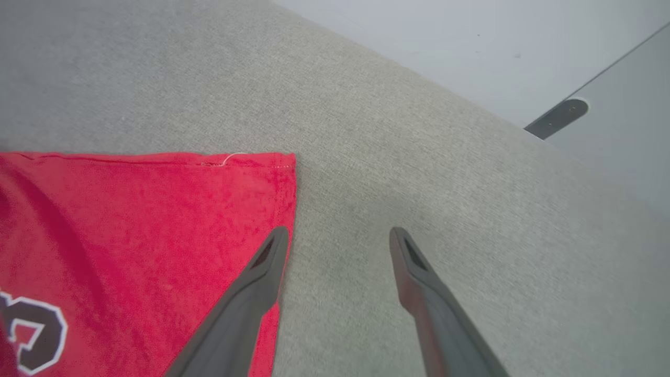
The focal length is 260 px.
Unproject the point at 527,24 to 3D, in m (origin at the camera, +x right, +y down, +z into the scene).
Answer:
(0.241, -0.203, 0.307)

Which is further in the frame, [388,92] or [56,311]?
[388,92]

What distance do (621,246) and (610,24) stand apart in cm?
24.4

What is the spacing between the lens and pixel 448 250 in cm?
22.3

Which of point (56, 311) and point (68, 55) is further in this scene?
point (68, 55)

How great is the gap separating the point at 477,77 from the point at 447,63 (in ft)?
0.168

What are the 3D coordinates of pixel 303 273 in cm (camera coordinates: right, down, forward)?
(-2.3, 6.8, 20.7)

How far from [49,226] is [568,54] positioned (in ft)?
1.880

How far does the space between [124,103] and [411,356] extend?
1.090 ft

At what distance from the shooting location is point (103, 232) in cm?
20.3

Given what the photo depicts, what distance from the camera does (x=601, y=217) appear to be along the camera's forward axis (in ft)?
0.839

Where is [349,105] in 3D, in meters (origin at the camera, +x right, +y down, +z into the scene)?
(0.017, -0.083, 0.259)

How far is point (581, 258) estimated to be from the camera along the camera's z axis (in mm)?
237

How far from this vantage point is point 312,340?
19.6cm

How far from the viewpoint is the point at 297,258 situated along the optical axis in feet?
0.686

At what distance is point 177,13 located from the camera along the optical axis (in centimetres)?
27.9

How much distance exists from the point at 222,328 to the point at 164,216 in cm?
18.1

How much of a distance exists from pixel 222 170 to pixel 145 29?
193mm

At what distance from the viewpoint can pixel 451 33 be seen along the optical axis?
0.357 meters

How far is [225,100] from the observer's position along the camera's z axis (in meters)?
0.245
